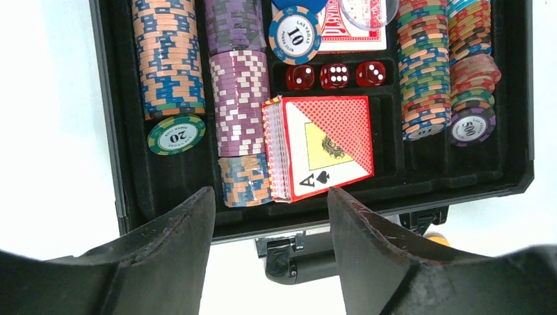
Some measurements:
I need the actual distance from the point at <359, 231> to the point at <49, 135>, not the on-screen one.
=> around 0.223 m
How far from the camera would you say the point at <485, 170> is?
=> around 0.256 m
Estimate the true distance between the point at <21, 83> and the point at <12, 111>.
=> around 0.021 m
Quick one: depth of the point at <269, 278>?
=> around 0.234 m
Would you say the point at <359, 231> sits under 0.23 m away from the camera? Yes or no?
=> yes
Please tell me whether the point at <49, 135> or the point at <315, 276> is farther from the camera.
=> the point at <315, 276>
